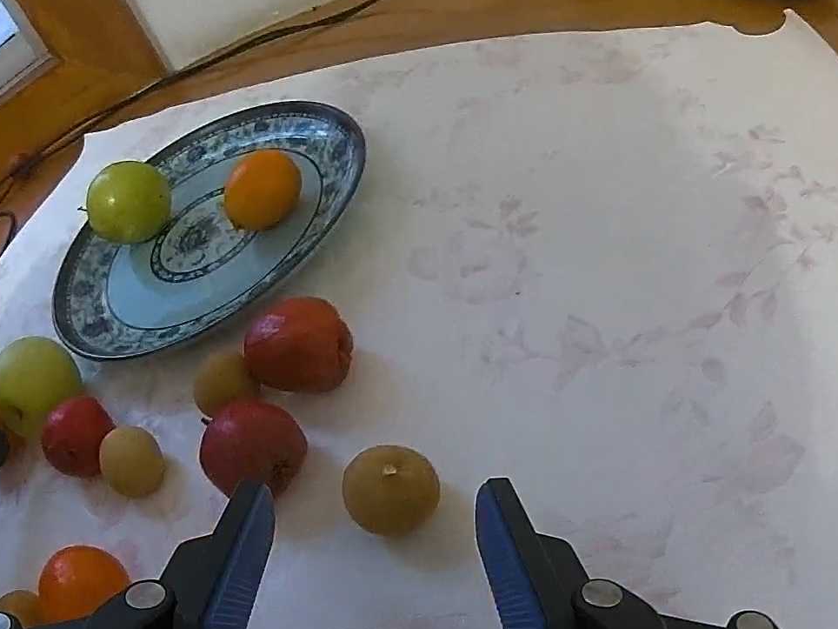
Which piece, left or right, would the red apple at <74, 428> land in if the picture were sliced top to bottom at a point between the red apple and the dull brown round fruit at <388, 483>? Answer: Left.
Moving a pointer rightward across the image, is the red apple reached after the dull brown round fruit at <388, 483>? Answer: No.
